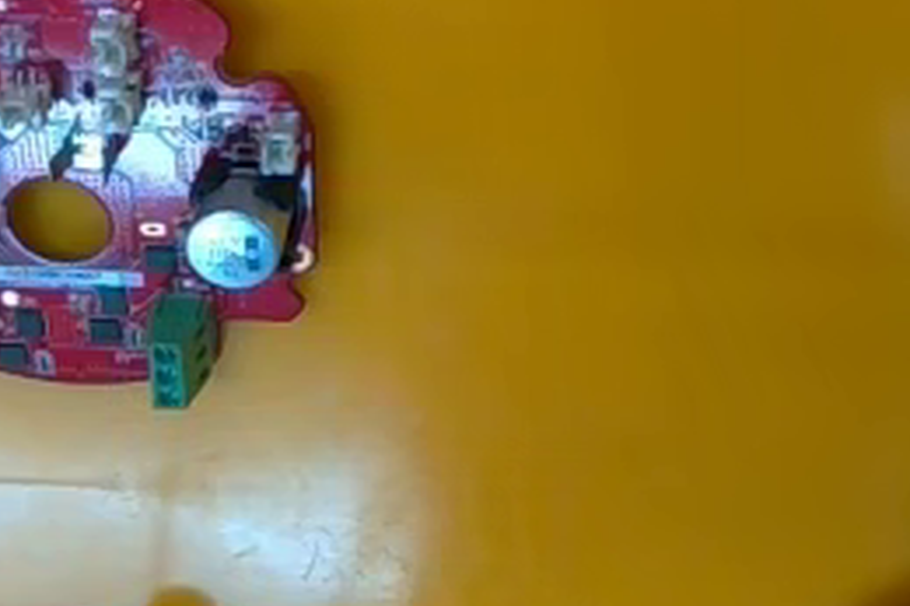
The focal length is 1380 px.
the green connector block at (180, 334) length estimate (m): 0.020
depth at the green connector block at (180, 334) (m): 0.244
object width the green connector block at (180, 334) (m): 0.012
